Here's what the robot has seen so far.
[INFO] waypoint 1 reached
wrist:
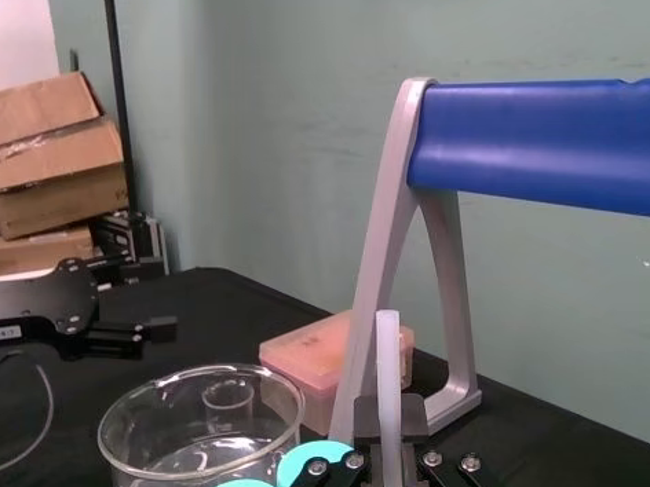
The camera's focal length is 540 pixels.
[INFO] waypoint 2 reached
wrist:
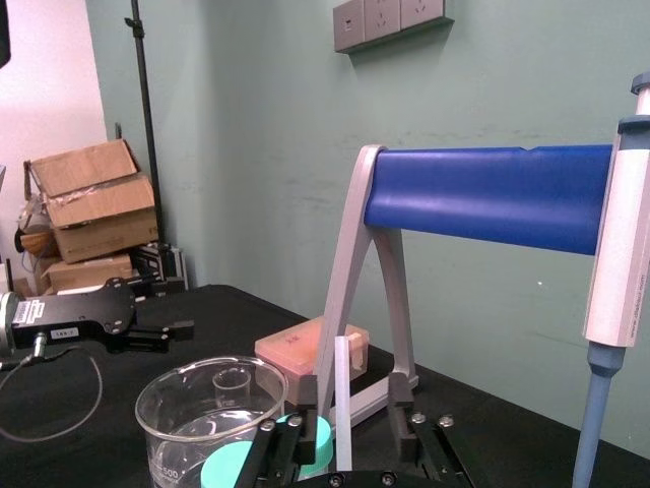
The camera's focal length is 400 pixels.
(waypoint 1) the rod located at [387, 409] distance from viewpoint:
156 millimetres
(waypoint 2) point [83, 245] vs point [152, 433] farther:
point [83, 245]
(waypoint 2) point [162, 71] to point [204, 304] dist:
1202 millimetres
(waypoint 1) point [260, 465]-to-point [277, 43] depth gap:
871 millimetres
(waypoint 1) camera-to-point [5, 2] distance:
2166 millimetres
